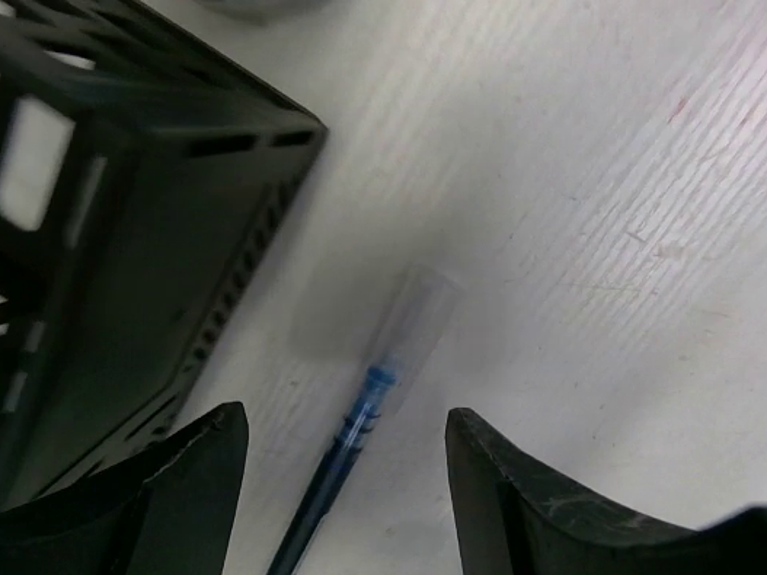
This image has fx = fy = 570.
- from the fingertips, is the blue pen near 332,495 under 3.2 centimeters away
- Nope
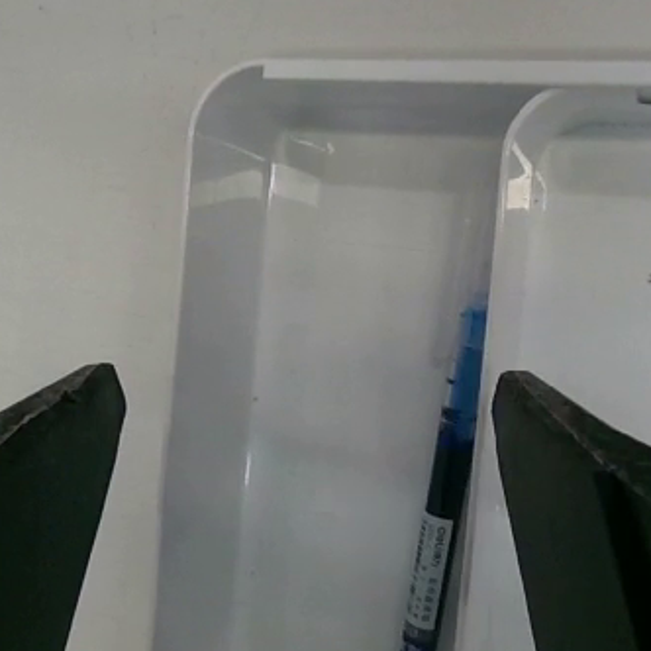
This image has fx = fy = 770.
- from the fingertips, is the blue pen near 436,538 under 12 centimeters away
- Yep
